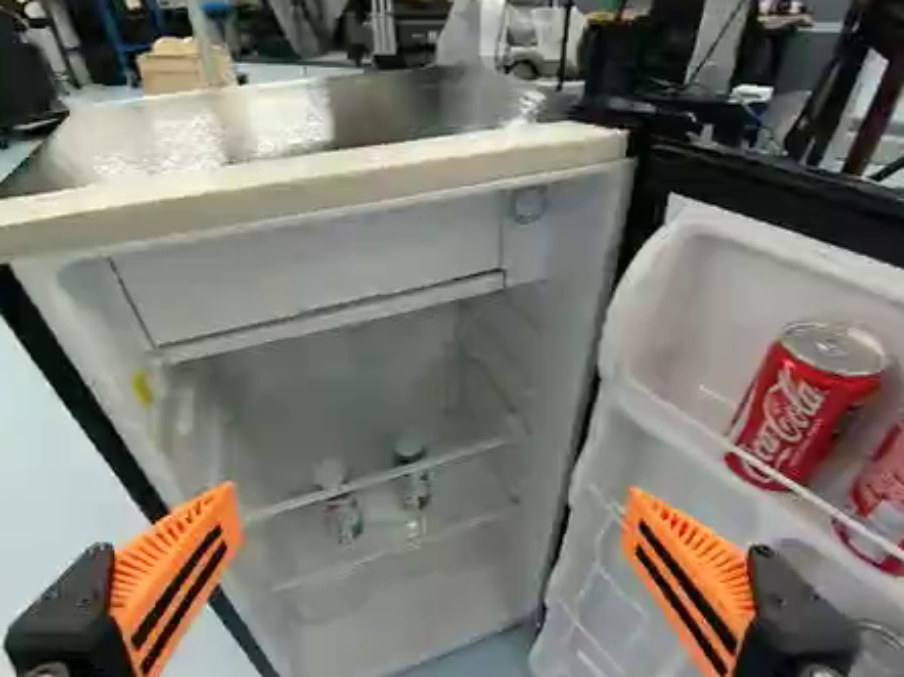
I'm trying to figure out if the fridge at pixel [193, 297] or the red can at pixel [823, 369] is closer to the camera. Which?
red can
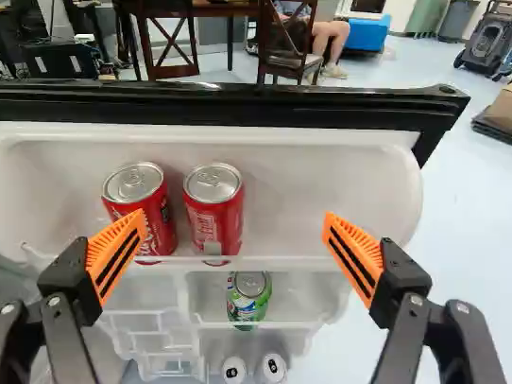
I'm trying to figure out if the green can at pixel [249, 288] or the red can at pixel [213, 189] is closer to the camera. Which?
red can
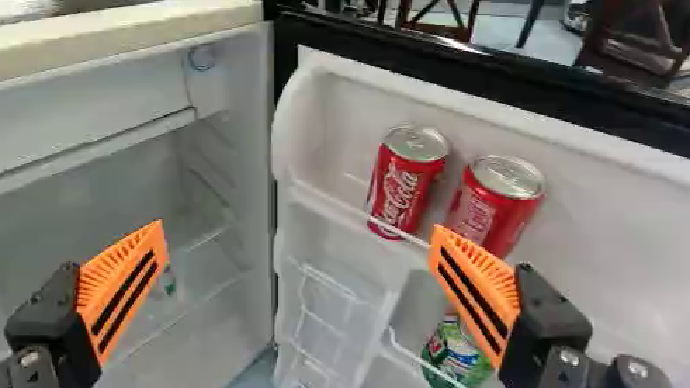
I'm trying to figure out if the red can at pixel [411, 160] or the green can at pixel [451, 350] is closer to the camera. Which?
red can
